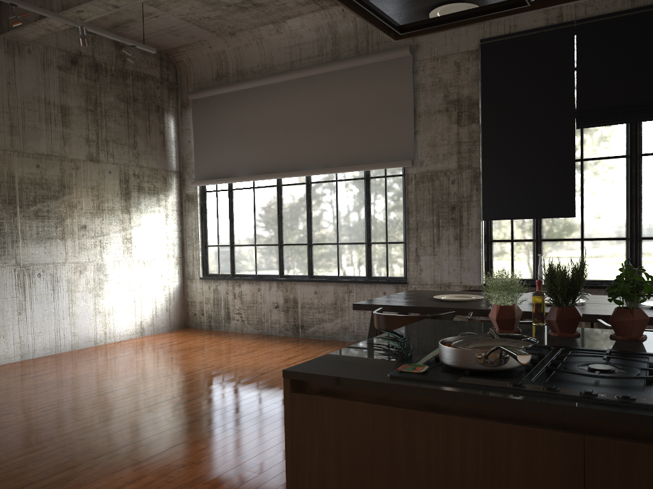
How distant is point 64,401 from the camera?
606cm

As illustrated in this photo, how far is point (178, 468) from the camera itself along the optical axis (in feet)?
13.7

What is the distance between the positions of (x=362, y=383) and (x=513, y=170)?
6.74 meters

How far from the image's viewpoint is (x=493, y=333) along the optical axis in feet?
5.81

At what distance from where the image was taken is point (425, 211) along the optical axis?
841 cm

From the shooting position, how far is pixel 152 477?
13.3 ft

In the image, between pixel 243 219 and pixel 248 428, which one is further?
pixel 243 219

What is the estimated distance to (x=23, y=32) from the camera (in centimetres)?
788

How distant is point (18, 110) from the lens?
8.21 meters

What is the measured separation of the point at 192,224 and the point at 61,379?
448cm

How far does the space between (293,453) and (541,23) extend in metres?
7.39

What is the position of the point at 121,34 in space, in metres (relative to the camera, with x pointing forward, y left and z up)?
(9.69, 3.51, 3.91)

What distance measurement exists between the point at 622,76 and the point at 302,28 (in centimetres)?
488

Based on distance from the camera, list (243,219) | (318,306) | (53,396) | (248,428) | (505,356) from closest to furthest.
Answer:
(505,356) < (248,428) < (53,396) < (318,306) < (243,219)

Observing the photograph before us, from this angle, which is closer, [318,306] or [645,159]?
[645,159]

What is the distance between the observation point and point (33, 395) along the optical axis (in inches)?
250

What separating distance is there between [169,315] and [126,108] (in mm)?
3825

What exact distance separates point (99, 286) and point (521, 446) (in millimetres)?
9016

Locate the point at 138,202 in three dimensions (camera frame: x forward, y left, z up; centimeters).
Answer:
(1007, 335, 108)

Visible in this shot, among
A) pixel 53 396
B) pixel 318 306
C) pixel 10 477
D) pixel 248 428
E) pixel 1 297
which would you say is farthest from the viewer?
pixel 318 306

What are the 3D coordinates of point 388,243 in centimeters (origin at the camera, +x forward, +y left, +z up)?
(885, -97, 30)

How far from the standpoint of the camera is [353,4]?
2.07 meters
